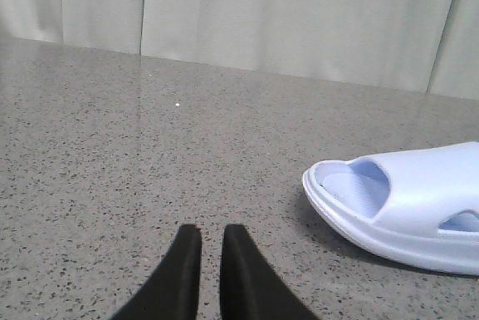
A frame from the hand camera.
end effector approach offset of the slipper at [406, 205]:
0.110 meters
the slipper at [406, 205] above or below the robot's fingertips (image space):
above
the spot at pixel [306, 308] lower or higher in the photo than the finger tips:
lower
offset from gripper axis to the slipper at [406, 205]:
right 0.113 meters, down 0.049 meters
